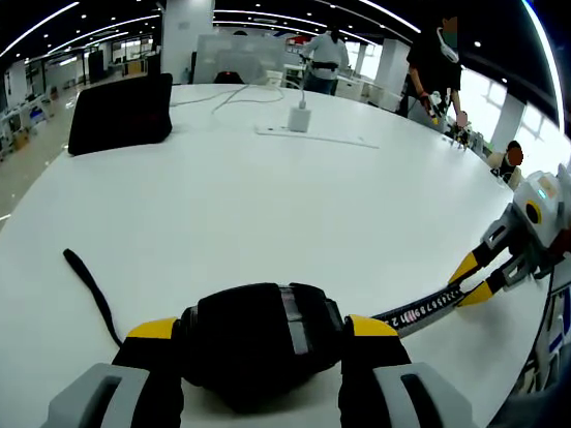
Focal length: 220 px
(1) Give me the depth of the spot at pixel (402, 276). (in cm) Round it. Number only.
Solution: 22
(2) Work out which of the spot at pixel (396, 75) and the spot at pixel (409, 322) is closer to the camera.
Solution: spot at pixel (409, 322)
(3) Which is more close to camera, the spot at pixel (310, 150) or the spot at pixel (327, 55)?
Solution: spot at pixel (310, 150)
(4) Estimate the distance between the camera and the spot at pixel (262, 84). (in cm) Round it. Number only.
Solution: 92
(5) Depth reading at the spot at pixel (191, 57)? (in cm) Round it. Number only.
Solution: 312
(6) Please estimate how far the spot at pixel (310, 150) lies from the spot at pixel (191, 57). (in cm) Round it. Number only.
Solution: 436
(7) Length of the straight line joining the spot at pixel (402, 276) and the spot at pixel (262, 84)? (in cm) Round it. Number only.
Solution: 102
